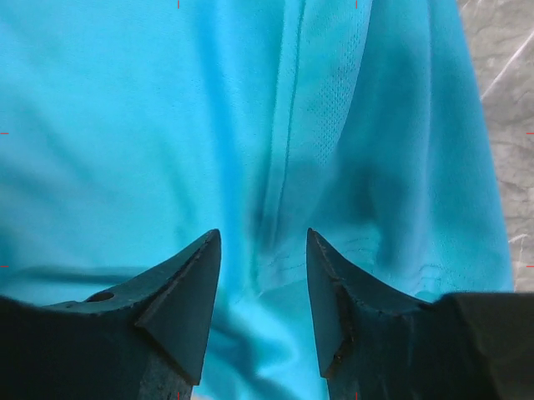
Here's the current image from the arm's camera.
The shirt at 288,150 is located 5 cm from the end effector's fingertips.
